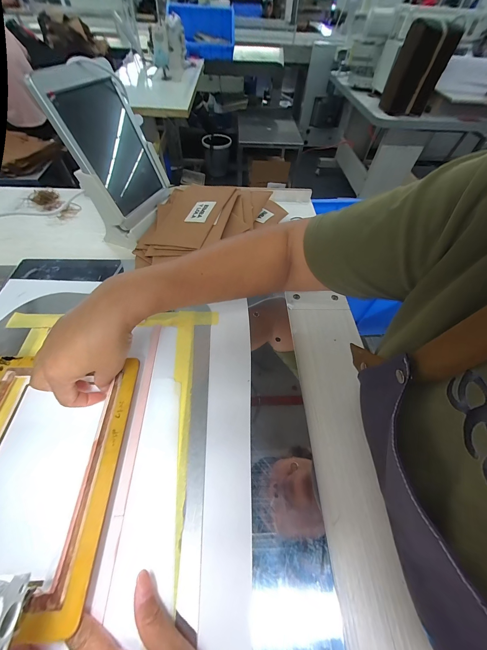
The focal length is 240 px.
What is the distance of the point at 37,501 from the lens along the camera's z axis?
0.25m

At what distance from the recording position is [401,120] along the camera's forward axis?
4.609 ft

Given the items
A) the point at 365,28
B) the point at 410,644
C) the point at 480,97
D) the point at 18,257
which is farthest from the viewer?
the point at 365,28

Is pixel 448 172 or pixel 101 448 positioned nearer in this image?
pixel 448 172

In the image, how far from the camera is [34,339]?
33.9 centimetres

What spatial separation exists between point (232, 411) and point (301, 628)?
18.5cm

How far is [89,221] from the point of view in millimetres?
525

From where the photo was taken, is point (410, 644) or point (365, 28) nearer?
point (410, 644)

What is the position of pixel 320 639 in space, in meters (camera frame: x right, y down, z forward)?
(0.063, 0.258, 0.201)

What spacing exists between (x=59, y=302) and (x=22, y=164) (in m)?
1.61

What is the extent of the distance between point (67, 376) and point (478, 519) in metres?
0.34

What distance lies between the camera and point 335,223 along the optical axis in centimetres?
25.6

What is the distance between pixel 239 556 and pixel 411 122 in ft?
6.62

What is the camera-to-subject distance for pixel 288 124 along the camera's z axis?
2.09 meters

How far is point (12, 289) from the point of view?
387mm

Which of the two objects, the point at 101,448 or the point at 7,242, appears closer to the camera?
the point at 101,448

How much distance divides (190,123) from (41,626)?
112.52 inches

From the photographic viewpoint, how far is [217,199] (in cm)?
45.8

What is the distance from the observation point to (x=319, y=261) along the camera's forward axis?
0.896 ft

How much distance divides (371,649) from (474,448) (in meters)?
0.20

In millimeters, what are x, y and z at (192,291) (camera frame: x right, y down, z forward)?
(-55, -35, 259)

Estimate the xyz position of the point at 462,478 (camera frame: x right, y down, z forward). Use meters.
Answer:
(0.153, 0.107, 0.170)

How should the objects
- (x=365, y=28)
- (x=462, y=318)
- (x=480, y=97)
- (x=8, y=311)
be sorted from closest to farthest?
(x=462, y=318)
(x=8, y=311)
(x=480, y=97)
(x=365, y=28)
